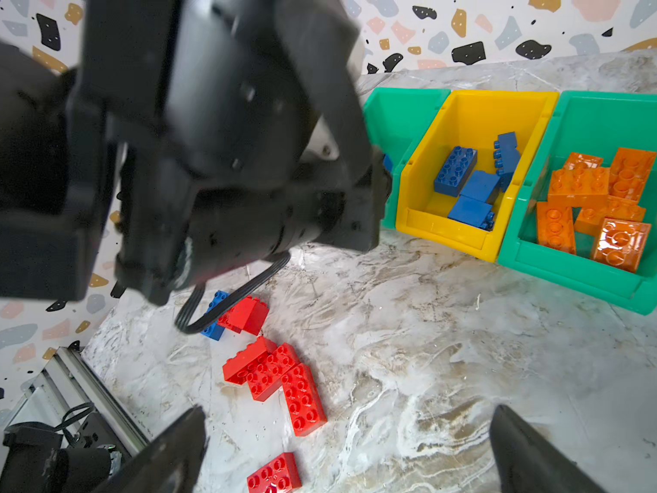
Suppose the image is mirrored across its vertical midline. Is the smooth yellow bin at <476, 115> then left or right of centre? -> left
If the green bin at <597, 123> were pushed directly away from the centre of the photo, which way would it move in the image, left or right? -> right
